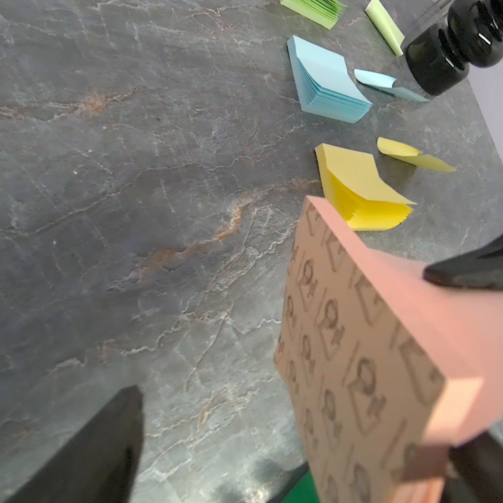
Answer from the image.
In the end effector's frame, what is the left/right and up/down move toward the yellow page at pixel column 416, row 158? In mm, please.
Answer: Right 173 mm, down 47 mm.
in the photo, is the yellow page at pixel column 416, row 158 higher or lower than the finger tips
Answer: Higher.
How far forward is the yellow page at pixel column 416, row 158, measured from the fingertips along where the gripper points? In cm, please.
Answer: 33.7 cm.
